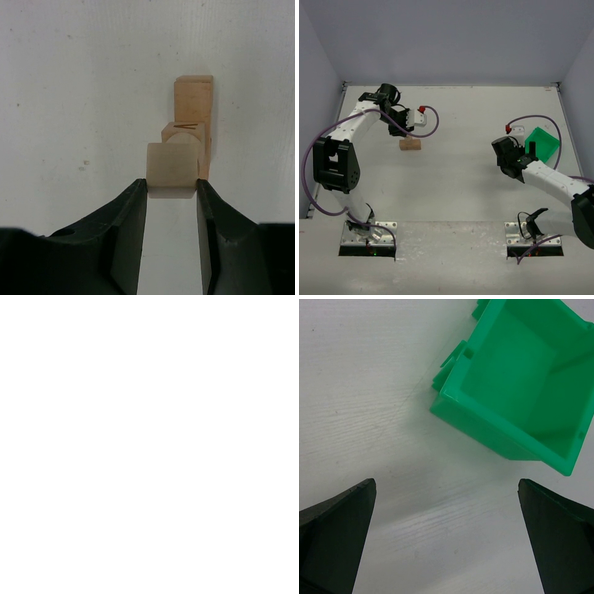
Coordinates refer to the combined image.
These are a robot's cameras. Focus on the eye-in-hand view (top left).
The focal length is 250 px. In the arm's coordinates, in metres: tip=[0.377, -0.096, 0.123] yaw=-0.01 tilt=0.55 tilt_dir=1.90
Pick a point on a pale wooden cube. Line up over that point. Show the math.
Pale wooden cube: pixel (173, 169)
Where the gripper would land: (171, 195)
Offset right in the picture ≈ 0.000 m
Offset up in the picture ≈ 0.015 m
Picture right, in the arm's axes = (cos(yaw), sin(yaw)) = (cos(-0.01), sin(-0.01)) = (1.000, -0.010)
Picture up, in the arm's axes = (-sin(yaw), cos(yaw)) = (0.010, 1.000)
Move = offset right × picture right + offset up × picture up = 0.000 × (1.000, -0.010) + 0.015 × (0.010, 1.000) = (0.000, 0.015) m
Target = tip + move = (0.377, -0.096) + (0.000, 0.015) = (0.377, -0.081) m
Length of the move = √(0.000² + 0.015²) = 0.015 m
Lined up before moving (within 0.02 m)? 0.015 < 0.02, so yes
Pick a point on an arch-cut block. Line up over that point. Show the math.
Arch-cut block: pixel (184, 133)
Where the gripper would land: (171, 195)
Offset right in the picture ≈ 0.000 m
Offset up in the picture ≈ 0.030 m
Picture right, in the arm's axes = (cos(yaw), sin(yaw)) = (cos(-0.01), sin(-0.01)) = (1.000, -0.010)
Picture up, in the arm's axes = (-sin(yaw), cos(yaw)) = (0.010, 1.000)
Move = offset right × picture right + offset up × picture up = 0.000 × (1.000, -0.010) + 0.030 × (0.010, 1.000) = (0.000, 0.030) m
Target = tip + move = (0.377, -0.096) + (0.000, 0.030) = (0.377, -0.066) m
Length of the move = √(0.000² + 0.030²) = 0.030 m
Lined up before moving (within 0.02 m)? 0.030 ≥ 0.02, so no
